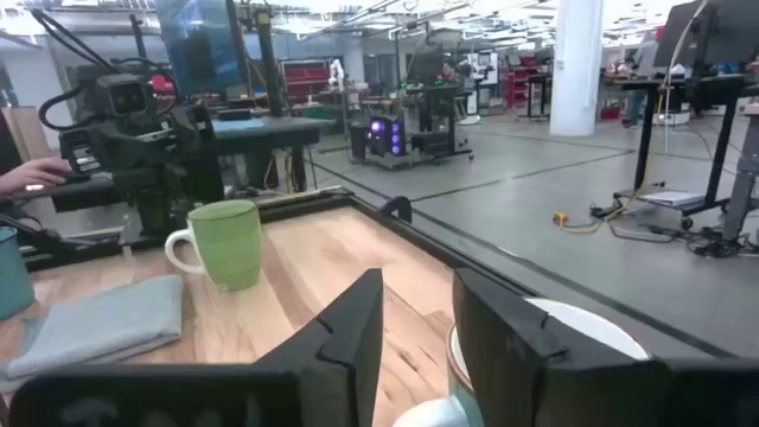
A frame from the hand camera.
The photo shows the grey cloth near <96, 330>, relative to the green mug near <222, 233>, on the left.
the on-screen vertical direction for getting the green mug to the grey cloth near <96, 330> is down
